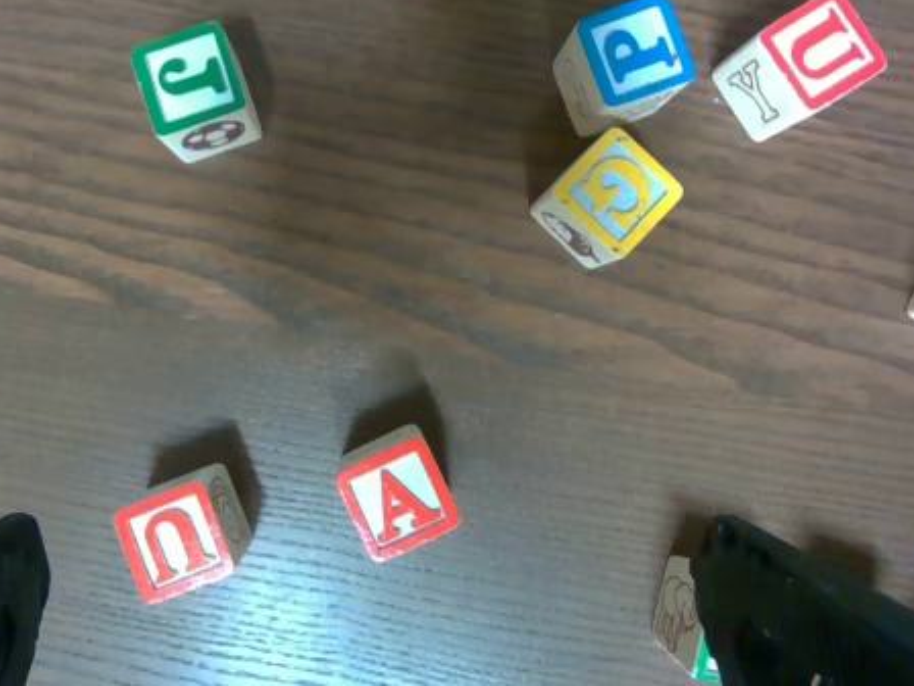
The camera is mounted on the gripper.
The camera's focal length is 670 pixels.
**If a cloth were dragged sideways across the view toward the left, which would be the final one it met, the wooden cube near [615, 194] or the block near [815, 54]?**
the wooden cube

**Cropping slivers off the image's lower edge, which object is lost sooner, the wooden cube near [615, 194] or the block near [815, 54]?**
the wooden cube

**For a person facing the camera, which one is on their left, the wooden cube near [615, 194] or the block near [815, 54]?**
the block

